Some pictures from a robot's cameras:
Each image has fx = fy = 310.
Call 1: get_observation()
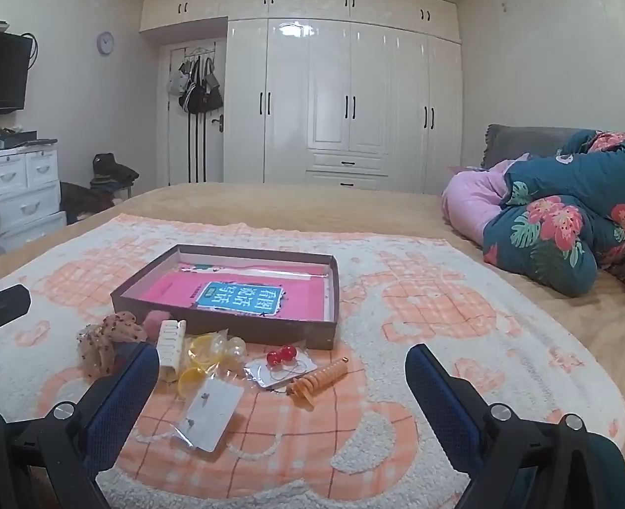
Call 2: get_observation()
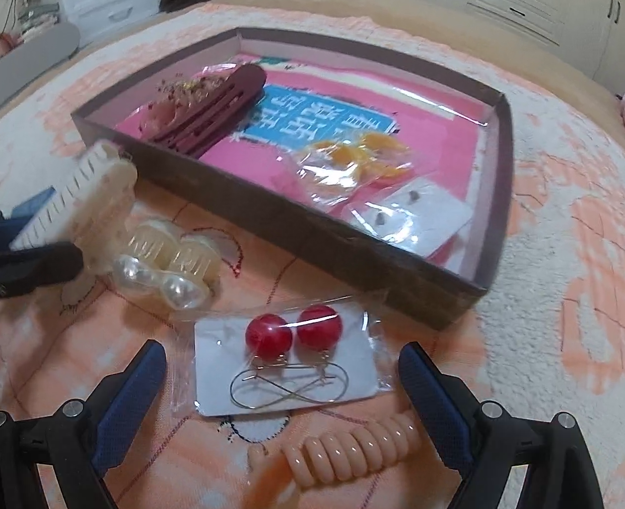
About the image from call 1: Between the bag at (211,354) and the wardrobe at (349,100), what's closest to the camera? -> the bag
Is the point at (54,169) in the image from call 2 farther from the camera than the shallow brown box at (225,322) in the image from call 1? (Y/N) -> N
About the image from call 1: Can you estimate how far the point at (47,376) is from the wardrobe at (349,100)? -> 2947 millimeters
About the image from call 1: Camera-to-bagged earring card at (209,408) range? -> 217 millimeters
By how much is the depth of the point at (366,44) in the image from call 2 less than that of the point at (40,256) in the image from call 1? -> 244 millimeters
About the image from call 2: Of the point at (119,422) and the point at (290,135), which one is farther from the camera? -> the point at (290,135)
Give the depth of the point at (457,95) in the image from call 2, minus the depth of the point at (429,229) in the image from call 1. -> -772 millimeters
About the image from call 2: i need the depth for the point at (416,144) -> 203 millimeters
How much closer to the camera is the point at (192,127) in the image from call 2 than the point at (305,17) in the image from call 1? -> 2127 millimeters
